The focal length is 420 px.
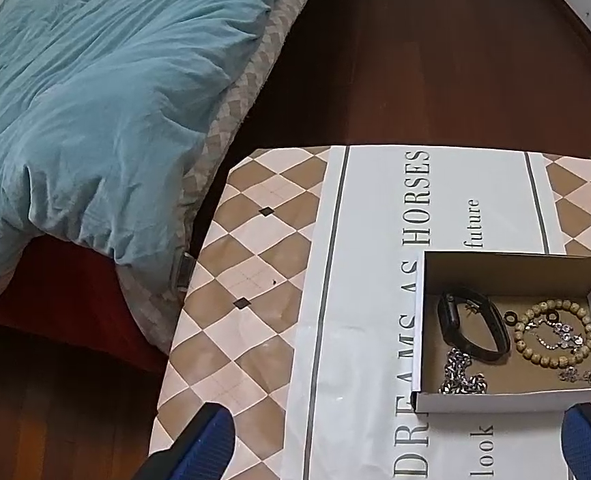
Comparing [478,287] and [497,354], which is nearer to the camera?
[497,354]

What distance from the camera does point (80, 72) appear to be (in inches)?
20.08

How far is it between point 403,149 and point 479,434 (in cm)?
34.8

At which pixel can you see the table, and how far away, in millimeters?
(270, 315), 411 millimeters

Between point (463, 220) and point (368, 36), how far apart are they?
4.779 ft

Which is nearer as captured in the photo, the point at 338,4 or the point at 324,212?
the point at 324,212

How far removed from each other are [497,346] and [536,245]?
0.13 m

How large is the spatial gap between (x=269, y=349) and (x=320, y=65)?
1369 millimetres

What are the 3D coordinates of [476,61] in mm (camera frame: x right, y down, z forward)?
(636, -696, 1375)

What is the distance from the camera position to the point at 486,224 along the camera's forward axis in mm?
416

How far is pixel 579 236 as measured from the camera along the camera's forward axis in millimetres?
379

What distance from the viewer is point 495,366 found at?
32.4cm

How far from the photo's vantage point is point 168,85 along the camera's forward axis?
509 millimetres

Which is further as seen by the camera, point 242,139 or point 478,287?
point 242,139

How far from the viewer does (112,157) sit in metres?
0.45

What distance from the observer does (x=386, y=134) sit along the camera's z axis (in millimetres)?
1205

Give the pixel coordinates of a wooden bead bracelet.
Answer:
[555, 333]

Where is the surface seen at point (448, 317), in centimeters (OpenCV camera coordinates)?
(12.8, 6.5, 33.2)

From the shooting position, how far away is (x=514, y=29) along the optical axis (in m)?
1.51

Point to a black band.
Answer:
(471, 324)
